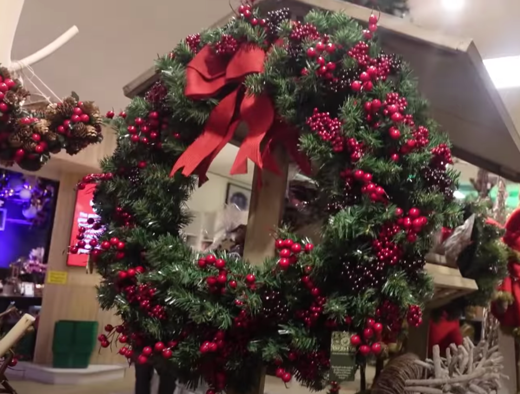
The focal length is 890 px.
Question: The red ribbon tail located at (209, 138) is less than 2.4 metres from camera, true?
A) Yes
B) No
Answer: A) Yes

Question: The red fabric bow located at (233, 114) is how far from the camera?
A) 10.90 metres
B) 3.04 metres
C) 5.76 metres
D) 1.60 metres
Answer: D) 1.60 metres

Question: How much distance lies between the wooden post located at (265, 210) and the red ribbon tail located at (209, 138), point to point?
A) 0.17 metres
B) 0.26 metres
Answer: A) 0.17 metres

Question: The price tag located at (342, 357) — depth?
A) 1.38 metres
B) 0.65 metres
C) 2.95 metres
Answer: A) 1.38 metres

Question: Which object lies further away from the lens, the surface at (316, 285) or the surface at (188, 54)?
A) the surface at (316, 285)
B) the surface at (188, 54)
Answer: B) the surface at (188, 54)

Question: Could you estimate how far the wooden post located at (265, 210) is from the camera?
A) 4.68 metres
B) 3.29 metres
C) 1.62 metres
D) 2.31 metres
Answer: C) 1.62 metres

Question: Tell me the distance from the camera to the surface at (171, 258).
A) 0.98 metres
B) 2.45 metres
C) 1.55 metres
D) 0.62 metres
Answer: C) 1.55 metres

Question: Tell me the distance from the viewpoint to the surface at (17, 149).
A) 1.63 metres
B) 0.88 metres
Answer: A) 1.63 metres

